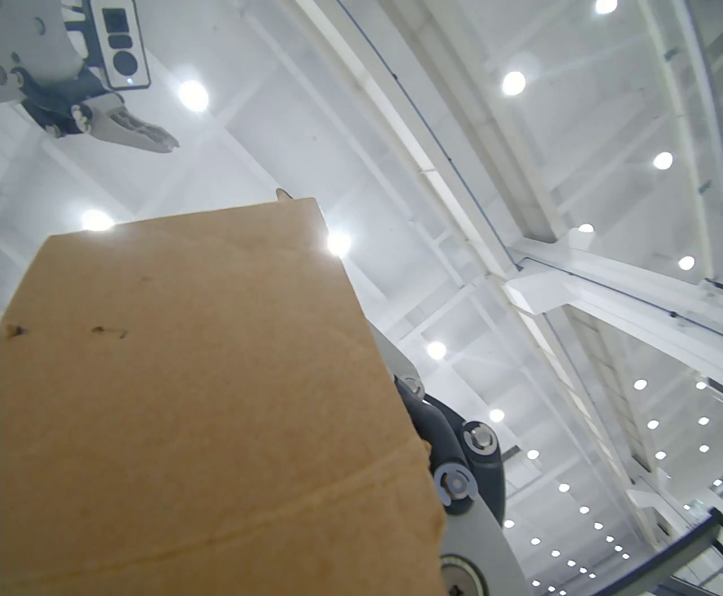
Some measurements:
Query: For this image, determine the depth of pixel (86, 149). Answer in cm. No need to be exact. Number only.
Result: 386
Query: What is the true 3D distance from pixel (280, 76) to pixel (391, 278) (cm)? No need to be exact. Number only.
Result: 385
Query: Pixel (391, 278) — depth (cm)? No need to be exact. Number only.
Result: 529
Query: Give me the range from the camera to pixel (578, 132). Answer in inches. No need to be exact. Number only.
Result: 158
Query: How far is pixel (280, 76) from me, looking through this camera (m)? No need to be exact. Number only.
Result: 4.13
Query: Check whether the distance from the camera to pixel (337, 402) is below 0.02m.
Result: No.
